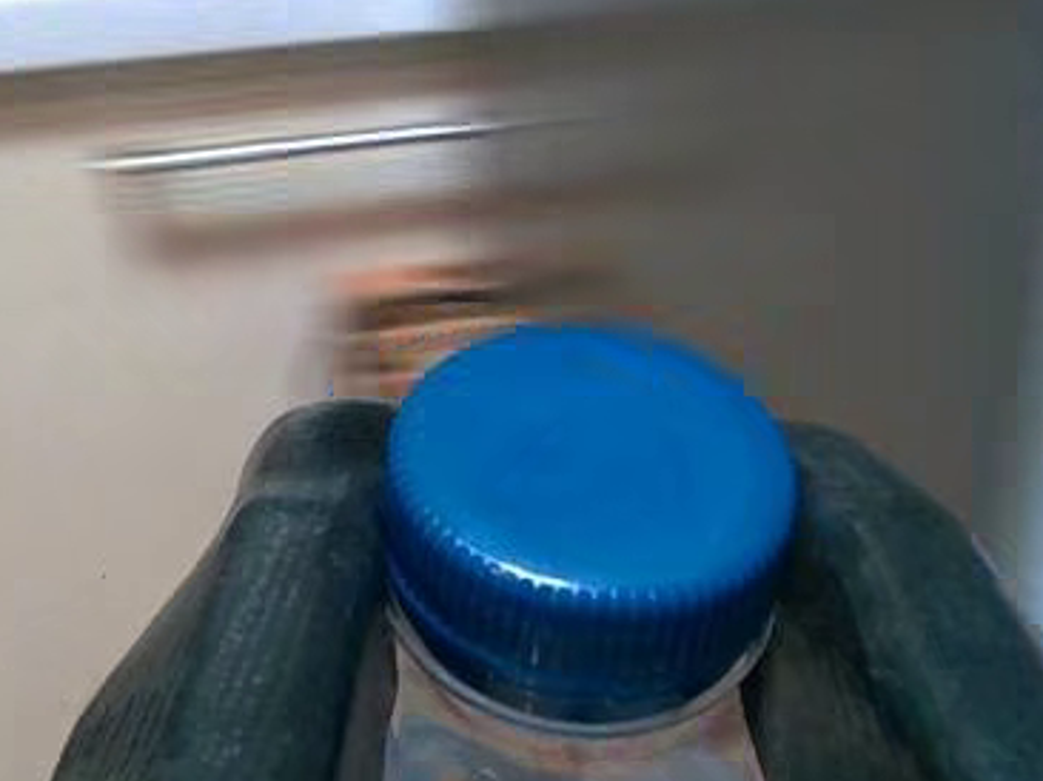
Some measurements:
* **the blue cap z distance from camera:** 7.5 cm
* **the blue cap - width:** 2.6 cm
